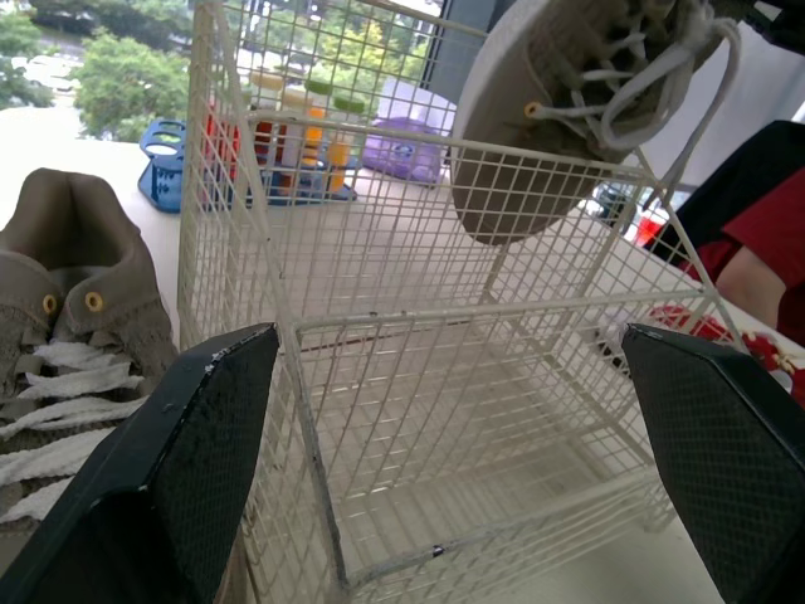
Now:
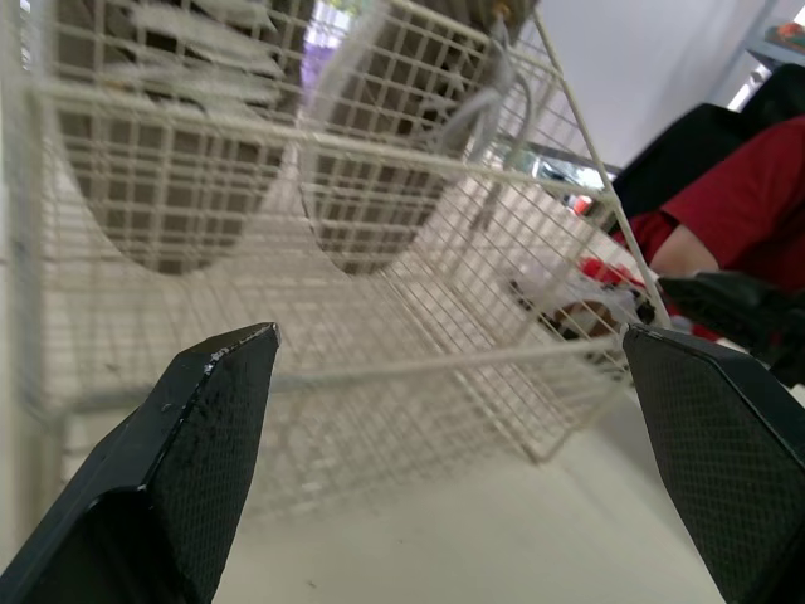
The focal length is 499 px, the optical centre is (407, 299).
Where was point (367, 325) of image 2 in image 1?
[479, 403]
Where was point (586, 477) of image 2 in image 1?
hidden
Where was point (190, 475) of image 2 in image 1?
on the gripper
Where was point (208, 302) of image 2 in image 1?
[343, 396]
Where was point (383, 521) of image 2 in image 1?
[523, 600]
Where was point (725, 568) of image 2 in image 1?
on the gripper
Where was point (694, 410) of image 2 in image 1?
on the gripper
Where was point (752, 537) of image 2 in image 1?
on the gripper
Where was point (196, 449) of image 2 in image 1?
on the gripper
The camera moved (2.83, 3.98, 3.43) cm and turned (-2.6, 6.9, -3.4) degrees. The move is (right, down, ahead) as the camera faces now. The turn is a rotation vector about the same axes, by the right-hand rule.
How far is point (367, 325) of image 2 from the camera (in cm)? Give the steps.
Match in image 1: (479, 403)
Lens distortion: small
With the camera's turn undone = (479, 403) rotated by (2.6, -6.9, 3.4) degrees = (413, 381)
Disparity in y = 381 − 325 = 56 px
Pixels from centre = 381 − 299 = 82 px
Depth = (focal length × move down − pixels from centre × move ahead) / disparity = (499 × 3.98 − 82 × 3.43) / 56 = (1986.02 − 281.26) / 56 = 1704.76 / 56 = 30.4 cm
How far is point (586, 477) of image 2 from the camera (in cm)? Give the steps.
Match in image 1: hidden, so can't triangulate
Estimated depth ≈ 28.4 cm
